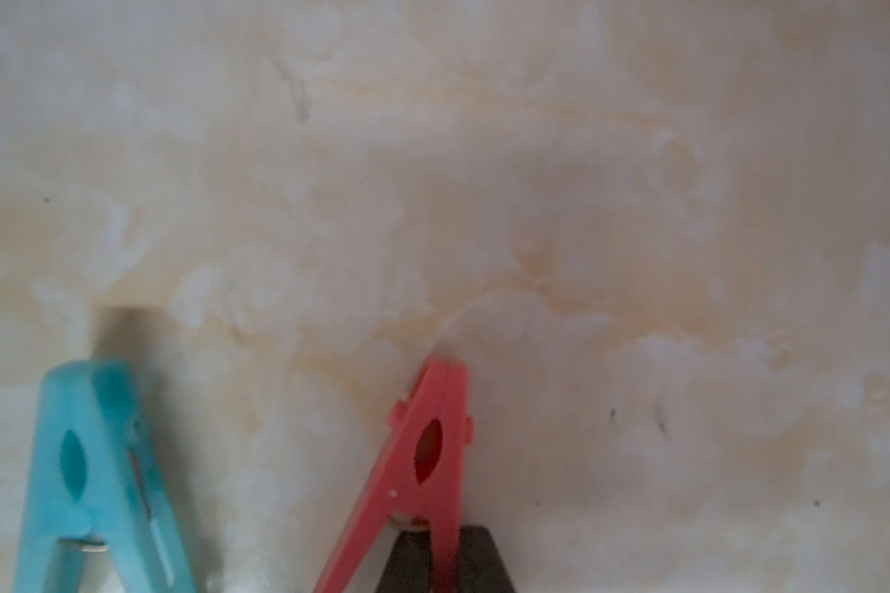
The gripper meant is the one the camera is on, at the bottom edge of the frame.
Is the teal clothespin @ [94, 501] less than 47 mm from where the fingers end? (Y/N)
N
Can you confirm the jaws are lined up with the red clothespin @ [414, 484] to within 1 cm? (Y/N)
N
